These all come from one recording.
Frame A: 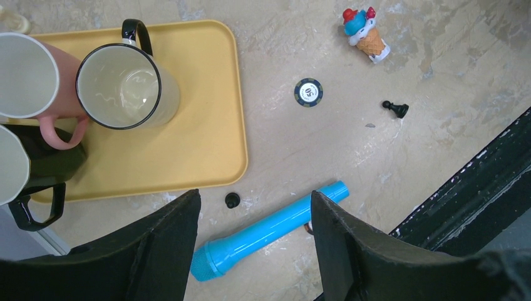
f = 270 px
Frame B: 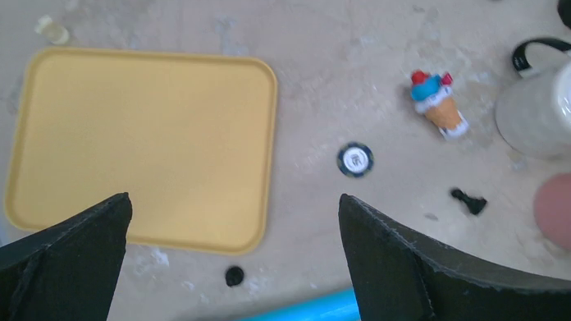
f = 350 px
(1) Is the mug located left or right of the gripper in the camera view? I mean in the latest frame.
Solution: Right
